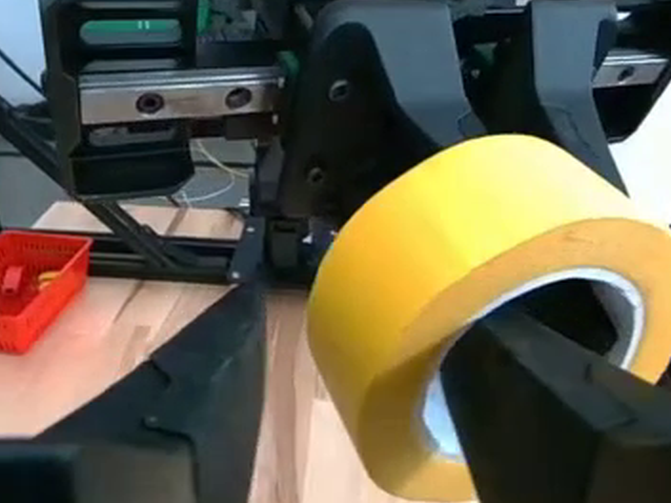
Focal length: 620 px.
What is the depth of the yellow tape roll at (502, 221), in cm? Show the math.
Real size ~ 5.5 cm
Opposite edges: (335, 402), (636, 208)
Apparent size = sqrt((636 - 335)**2 + (402 - 208)**2) = 358 px
Distance from the camera = focal length * real size / apparent size = 620 * 5.5 / 358 = 9.5 cm
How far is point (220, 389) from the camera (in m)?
0.069
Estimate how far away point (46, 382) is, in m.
0.578
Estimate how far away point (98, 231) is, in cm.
80.2
